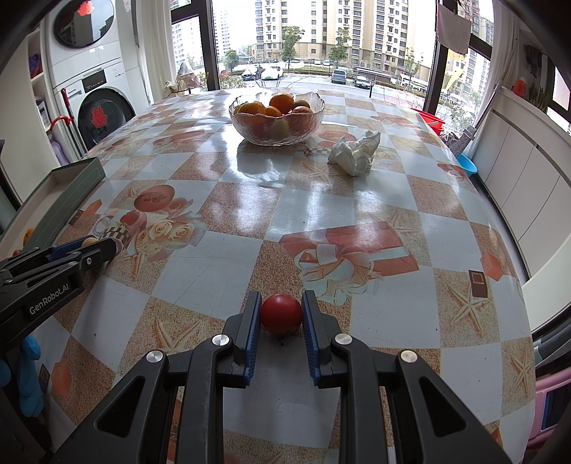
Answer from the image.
Give the depth of the point at (x=249, y=97) relative to the camera. Use millimetres. Answer: 267
Give the depth of the point at (x=436, y=337) relative to the camera. Use millimetres. Answer: 106
Give the depth of the point at (x=141, y=143) relative to the camera. Use millimetres. Answer: 306
Give the depth of the point at (x=227, y=229) relative to the camera. Use millimetres. Answer: 167
Give the depth of the point at (x=134, y=363) relative to the camera. Use millimetres. Answer: 100
Give the depth of the point at (x=235, y=238) relative to the camera. Use millimetres. Answer: 161
